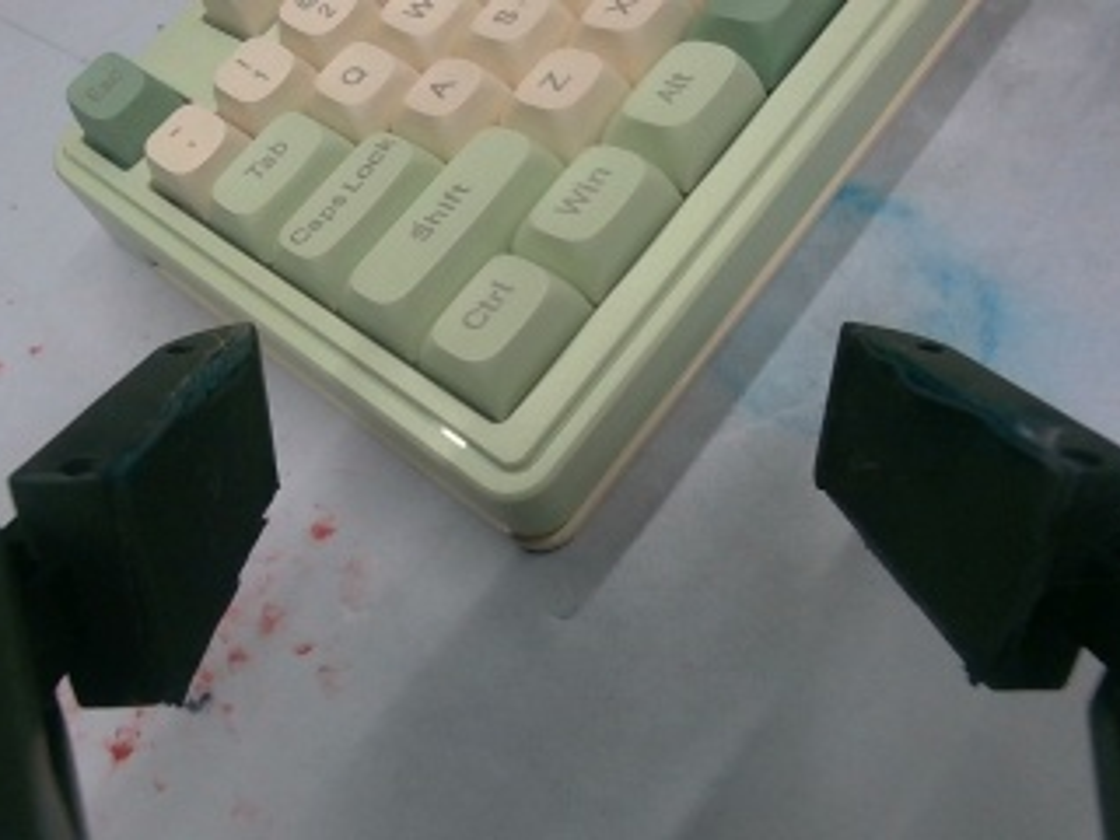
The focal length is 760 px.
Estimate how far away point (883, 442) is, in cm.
8.9
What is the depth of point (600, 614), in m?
0.116
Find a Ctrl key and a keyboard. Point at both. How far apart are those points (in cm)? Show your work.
Ctrl key: at (516, 316), depth ≈ 10.9 cm
Keyboard: at (495, 190), depth ≈ 11.9 cm
Offset across the image ≈ 2.1 cm
Depth offset = 11.9 - 10.9 = 1.0 cm
Straight-line distance = sqrt(offset across the image^2 + depth offset^2) = sqrt(2.1^2 + 1.0^2) = 2.3 cm
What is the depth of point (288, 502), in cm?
14.3
